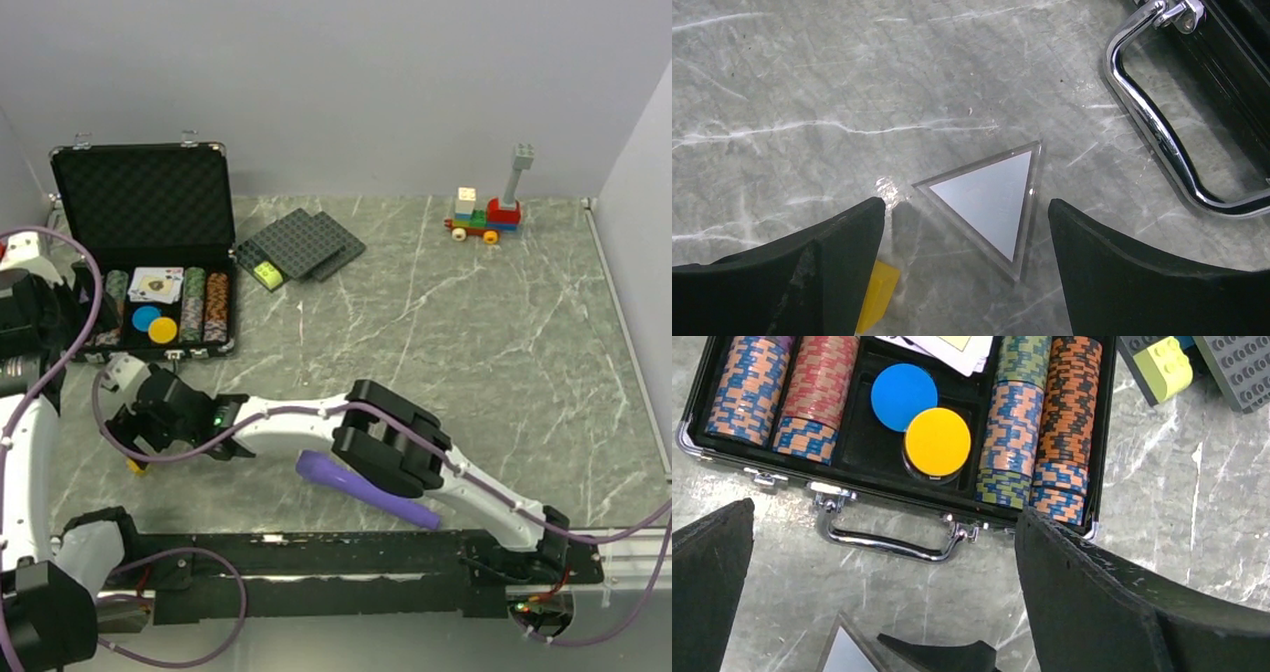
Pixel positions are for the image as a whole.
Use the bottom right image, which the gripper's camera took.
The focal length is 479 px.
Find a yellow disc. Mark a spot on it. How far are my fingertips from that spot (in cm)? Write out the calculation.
Where the fingertips would meet: at (883, 513), depth ≈ 14.9 cm
Yellow disc: at (938, 441), depth ≈ 34.9 cm
Forward = object depth - fingertip depth = 34.9 - 14.9 = 20.0 cm
Right of the fingertips ≈ 3.2 cm
Down from the fingertips ≈ -2.9 cm
Straight-line distance = √(forward² + right² + down²) = √(20.0² + 3.2² + (-2.9)²) = 20.5 cm
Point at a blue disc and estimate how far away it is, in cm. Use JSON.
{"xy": [904, 396], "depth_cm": 34.9}
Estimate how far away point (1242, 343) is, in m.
0.399
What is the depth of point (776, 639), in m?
0.324
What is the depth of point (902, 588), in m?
0.349
